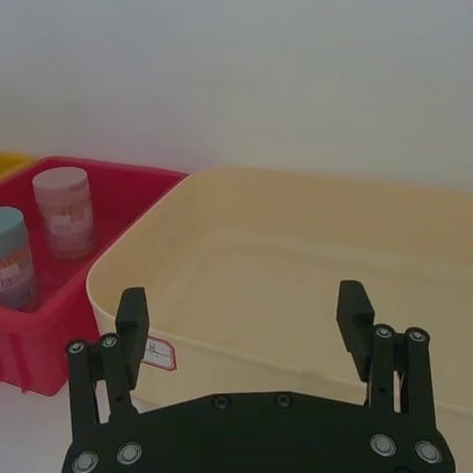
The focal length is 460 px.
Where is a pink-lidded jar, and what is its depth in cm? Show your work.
Position in the image: (62, 188)
Edge pixels: (58, 168), (74, 257)
Span in the image = sqrt((74 - 58)**2 + (257 - 168)**2) = 90 px
Real span ~ 8.7 cm
Depth = focal length * real span / span in the image = 460 * 8.7 / 90 = 44.5 cm
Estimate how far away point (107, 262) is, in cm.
31.5
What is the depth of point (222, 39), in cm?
41.6
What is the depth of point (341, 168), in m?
0.43
